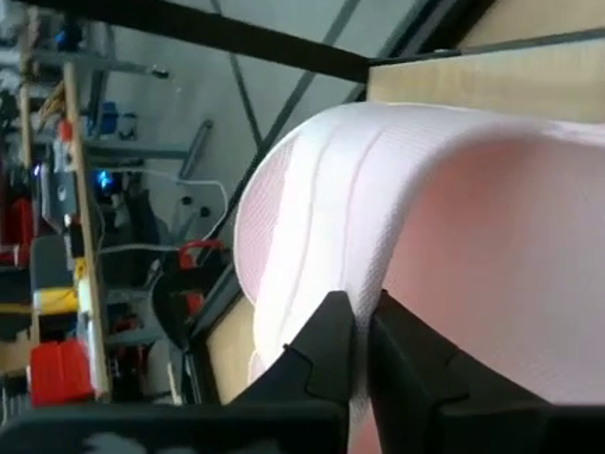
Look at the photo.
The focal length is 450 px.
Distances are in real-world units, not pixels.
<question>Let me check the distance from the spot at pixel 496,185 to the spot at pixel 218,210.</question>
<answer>The estimated distance from the spot at pixel 218,210 to the spot at pixel 496,185 is 2.63 m.</answer>
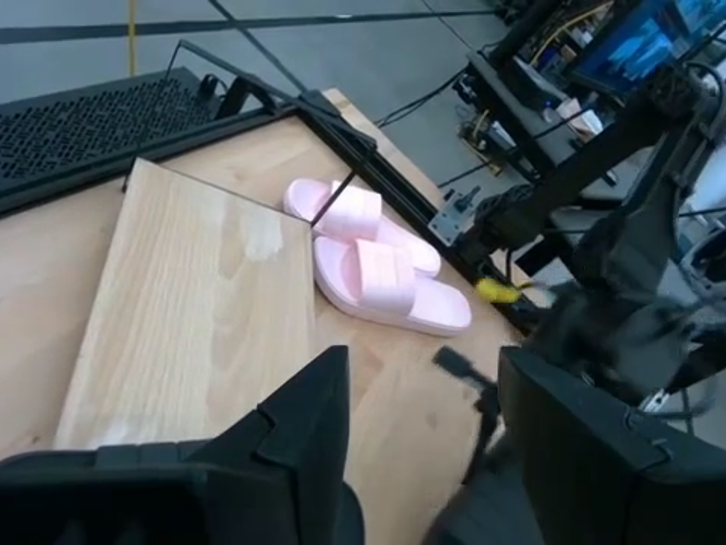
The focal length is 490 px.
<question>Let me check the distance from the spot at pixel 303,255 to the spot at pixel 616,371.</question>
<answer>The estimated distance from the spot at pixel 616,371 to the spot at pixel 303,255 is 0.34 m.</answer>
